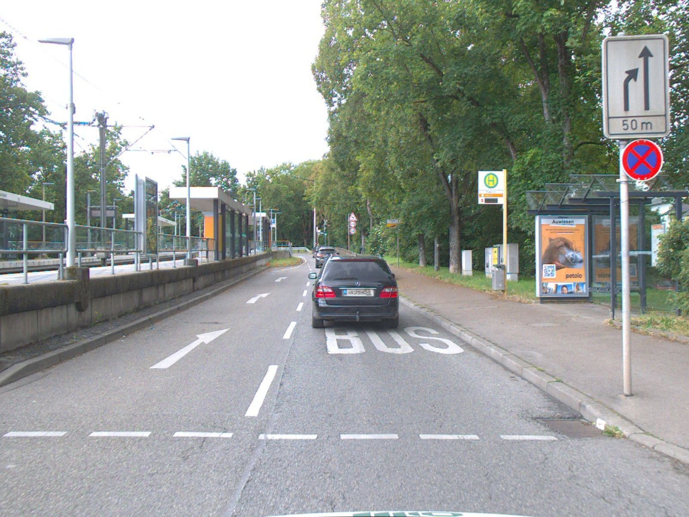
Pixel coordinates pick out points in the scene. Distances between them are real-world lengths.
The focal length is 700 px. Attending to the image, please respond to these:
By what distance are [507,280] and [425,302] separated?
20.0 ft

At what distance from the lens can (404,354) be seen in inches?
421

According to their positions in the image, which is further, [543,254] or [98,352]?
[543,254]

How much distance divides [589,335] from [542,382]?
12.2ft

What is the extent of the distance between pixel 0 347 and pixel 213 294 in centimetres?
1383

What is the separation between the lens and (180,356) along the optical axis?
10.6 m

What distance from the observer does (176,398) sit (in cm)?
752

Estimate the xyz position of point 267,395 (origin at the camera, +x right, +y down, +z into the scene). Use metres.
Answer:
(-0.84, 1.44, 7.70)

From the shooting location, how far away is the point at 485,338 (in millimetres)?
11853

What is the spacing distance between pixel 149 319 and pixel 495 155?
13091 millimetres

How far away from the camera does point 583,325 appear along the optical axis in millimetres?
13048

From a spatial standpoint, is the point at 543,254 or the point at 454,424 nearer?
the point at 454,424

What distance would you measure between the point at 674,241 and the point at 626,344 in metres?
2.89

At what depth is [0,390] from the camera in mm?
7872

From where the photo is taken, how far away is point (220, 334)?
521 inches

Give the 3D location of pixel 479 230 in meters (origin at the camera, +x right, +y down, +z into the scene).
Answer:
(8.39, -1.63, 42.79)

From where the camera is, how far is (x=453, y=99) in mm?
24345

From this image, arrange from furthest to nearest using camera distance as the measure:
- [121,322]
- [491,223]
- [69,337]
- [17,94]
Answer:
[17,94] > [491,223] > [121,322] > [69,337]

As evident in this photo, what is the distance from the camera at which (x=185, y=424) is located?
6412mm

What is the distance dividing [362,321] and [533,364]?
14.5 ft

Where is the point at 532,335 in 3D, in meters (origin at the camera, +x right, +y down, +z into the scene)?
(3.27, 1.27, 12.02)

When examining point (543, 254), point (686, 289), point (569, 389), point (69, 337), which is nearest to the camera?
point (569, 389)

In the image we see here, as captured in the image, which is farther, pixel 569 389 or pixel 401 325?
pixel 401 325
